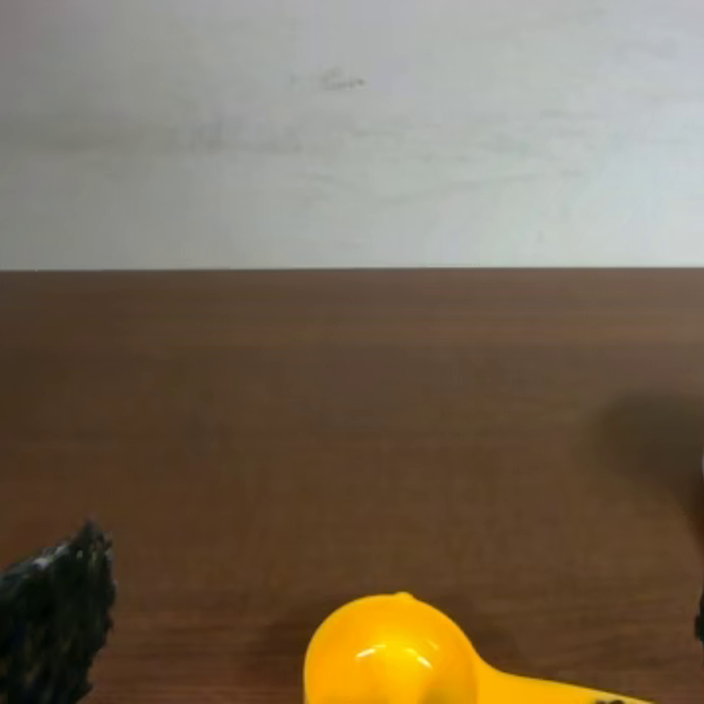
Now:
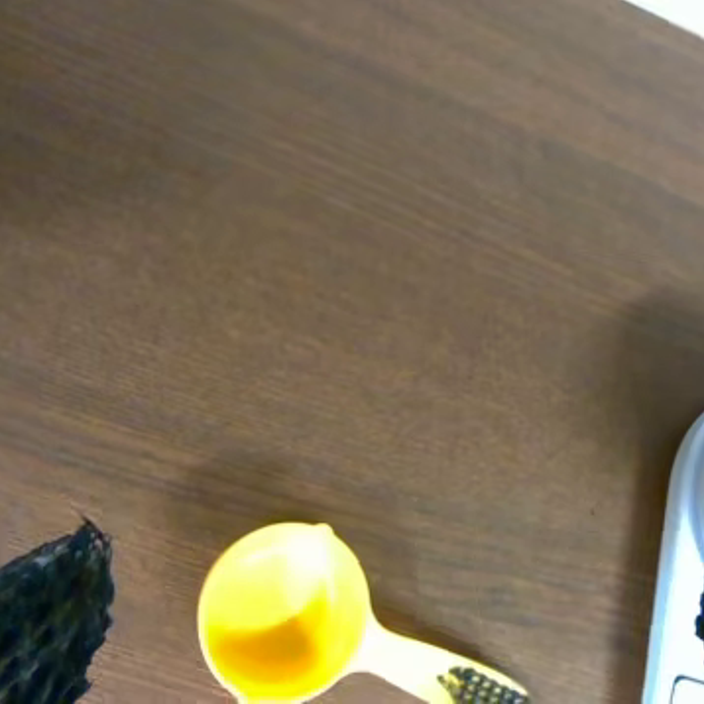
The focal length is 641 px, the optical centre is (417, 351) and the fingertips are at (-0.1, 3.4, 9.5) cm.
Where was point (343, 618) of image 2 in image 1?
[452, 675]
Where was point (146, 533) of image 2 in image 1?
[237, 693]
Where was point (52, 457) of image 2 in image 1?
[135, 654]
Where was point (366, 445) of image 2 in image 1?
[423, 563]
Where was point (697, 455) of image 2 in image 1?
out of view
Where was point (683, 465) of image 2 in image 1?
out of view
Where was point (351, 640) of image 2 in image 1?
[467, 691]
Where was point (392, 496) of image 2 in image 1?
[464, 594]
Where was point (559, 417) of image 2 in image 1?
[586, 495]
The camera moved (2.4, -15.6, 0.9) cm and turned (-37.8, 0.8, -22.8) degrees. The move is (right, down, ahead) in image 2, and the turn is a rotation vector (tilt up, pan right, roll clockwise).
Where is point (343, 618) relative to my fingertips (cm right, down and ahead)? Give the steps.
Same point in image 1: (452, 675)
Lens distortion: small
Corrected for the turn = (452, 675) rotated by (37.8, -0.8, 22.8) degrees = (405, 225)
Disparity in y = 225 - 618 = -393 px
Pixels from centre = 225 - 351 = -126 px
Depth = (focal length · move down - pixels from centre · move ahead) / disparity = (641 · (-15.6) - (-126) · 0.9) / (-393) = (-9999.6 - (-113.4)) / (-393) = -9886.2 / (-393) = 25.2 cm
Right of the camera = (x - centre x) · depth / focal length = (343 - 417) · 25.2 / 641 = -2.9 cm
Down from the camera = (y - centre y) · depth / focal length = (618 - 351) · 25.2 / 641 = 10.5 cm
From the fingertips = (right, down, depth) - fingertips = (-2.9, 10.5, 25.2) - (-0.1, 3.4, 9.5) = (-2.8, 7.1, 15.7) cm
Between the fingers? no
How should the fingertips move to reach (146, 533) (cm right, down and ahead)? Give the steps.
Same point in image 1: (237, 693)
Lens distortion: small
Corrected for the turn = (237, 693) rotated by (37.8, -0.8, 22.8) degrees = (213, 162)
Disparity in y = 162 - 533 = -371 px
Pixels from centre = 162 - 351 = -189 px
Depth = (focal length · move down - pixels from centre · move ahead) / disparity = (641 · (-15.6) - (-189) · 0.9) / (-371) = (-9999.6 - (-170.1)) / (-371) = -9829.5 / (-371) = 26.5 cm
Right of the camera = (x - centre x) · depth / focal length = (146 - 417) · 26.5 / 641 = -11.2 cm
Down from the camera = (y - centre y) · depth / focal length = (533 - 351) · 26.5 / 641 = 7.5 cm
From the fingertips = (right, down, depth) - fingertips = (-11.2, 7.5, 26.5) - (-0.1, 3.4, 9.5) = (-11.1, 4.1, 17.0) cm
Between the fingers? no
